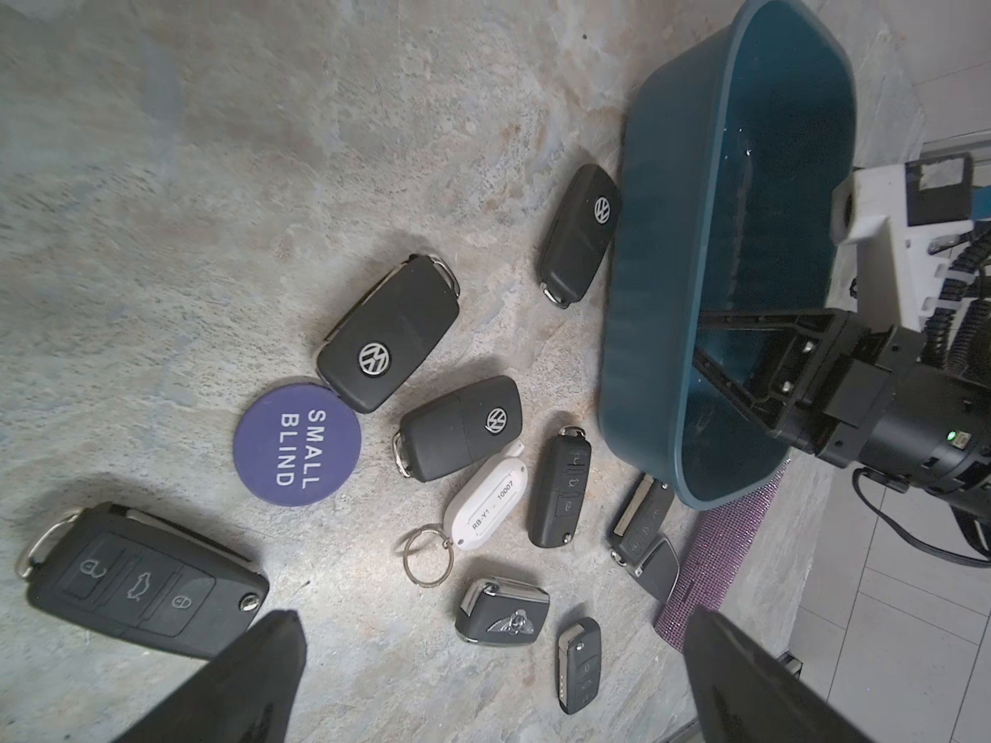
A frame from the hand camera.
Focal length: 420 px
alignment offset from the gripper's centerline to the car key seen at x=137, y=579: left by 113 mm / down by 21 mm
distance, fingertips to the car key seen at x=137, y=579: 119 mm
